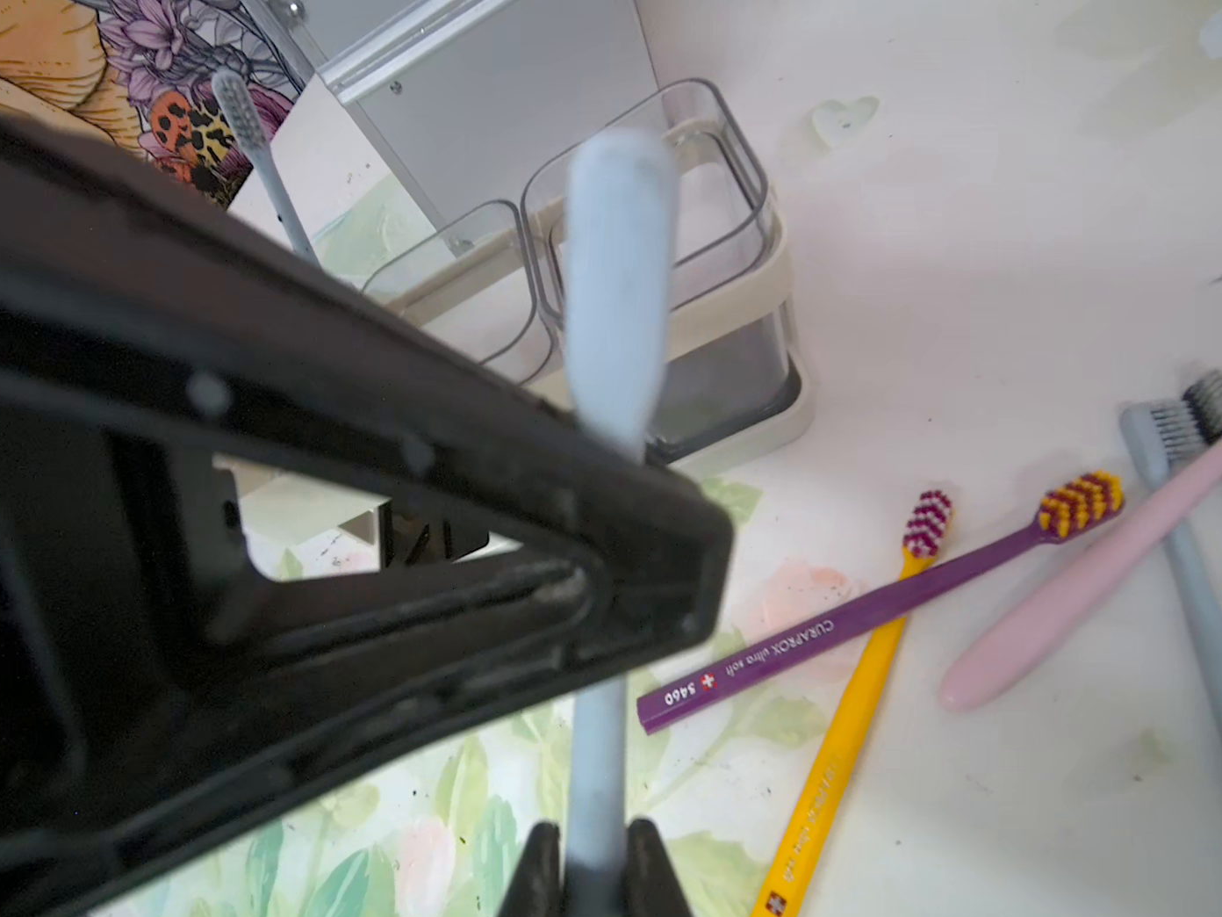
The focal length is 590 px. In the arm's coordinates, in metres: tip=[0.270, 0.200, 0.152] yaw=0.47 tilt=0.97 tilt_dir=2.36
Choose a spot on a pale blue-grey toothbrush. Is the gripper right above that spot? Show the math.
Pale blue-grey toothbrush: pixel (591, 777)
Going straight down, the gripper lands at: (757, 826)
Gap right in the image ≈ 0.006 m, ignoring height (the point only appears left of the landing spot because of the viewpoint)
Gap up in the image ≈ 0.008 m
Image right, in the arm's axes = (cos(yaw), sin(yaw)) = (cos(0.47), sin(0.47)) = (0.892, 0.453)
Image up, in the arm's axes = (-sin(yaw), cos(yaw)) = (-0.453, 0.892)
Move = gap right × image right + gap up × image up = 0.006 × (0.892, 0.453) + 0.008 × (-0.453, 0.892) = (0.002, 0.010) m
Goal = tip + move = (0.270, 0.200) + (0.002, 0.010) = (0.272, 0.210) m
Length of the move = √(0.002² + 0.010²) = 0.010 m
Lined up (within 0.02 m)? 0.010 < 0.02, so yes
